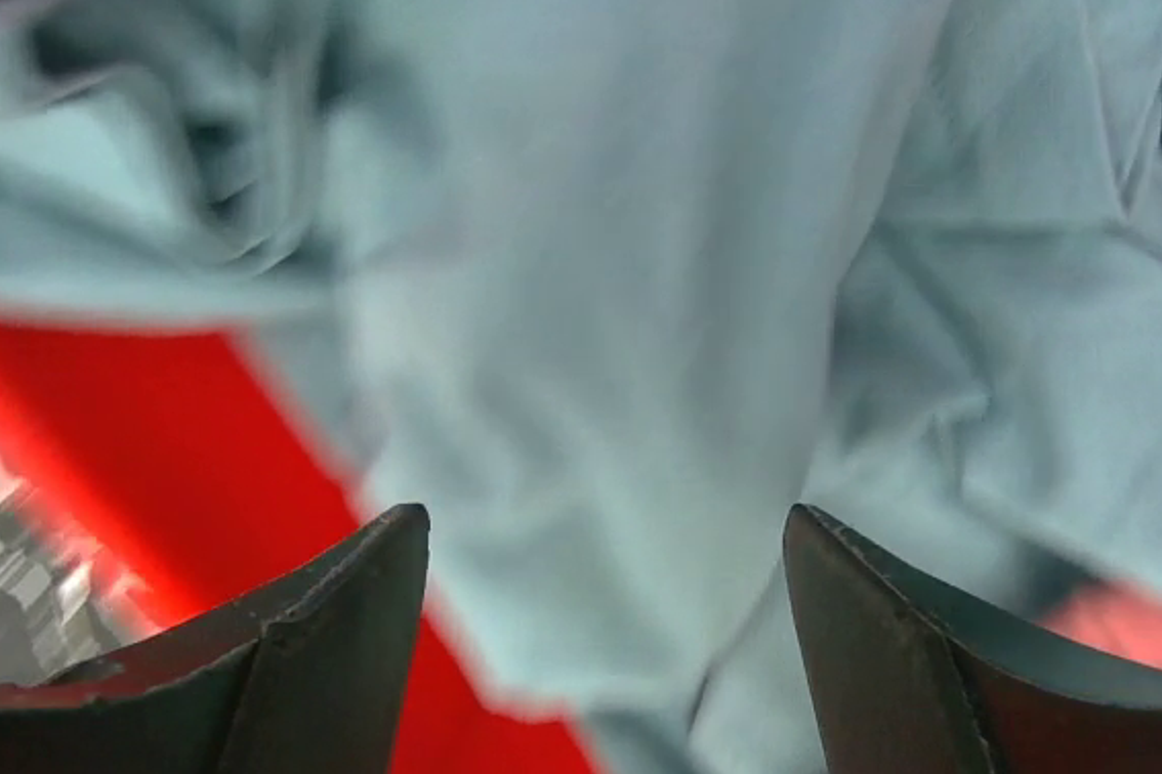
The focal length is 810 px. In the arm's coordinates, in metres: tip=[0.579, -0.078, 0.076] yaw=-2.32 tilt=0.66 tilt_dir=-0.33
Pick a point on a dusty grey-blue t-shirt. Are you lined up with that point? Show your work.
Dusty grey-blue t-shirt: at (646, 230)
Going straight down, the gripper lands at: (649, 470)
Gap right in the picture ≈ -0.001 m
Gap up in the picture ≈ 0.052 m
Picture right, in the arm's axes = (cos(yaw), sin(yaw)) = (cos(-2.32), sin(-2.32)) = (-0.681, -0.732)
Picture up, in the arm's axes = (-sin(yaw), cos(yaw)) = (0.732, -0.681)
Move = gap right × picture right + gap up × picture up = -0.001 × (-0.681, -0.732) + 0.052 × (0.732, -0.681) = (0.039, -0.035) m
Goal = tip + move = (0.579, -0.078) + (0.039, -0.035) = (0.618, -0.113) m
Distance to move = √(0.039² + (-0.035)²) = 0.052 m
Lined up (within 0.02 m)? 0.052 ≥ 0.02, so no
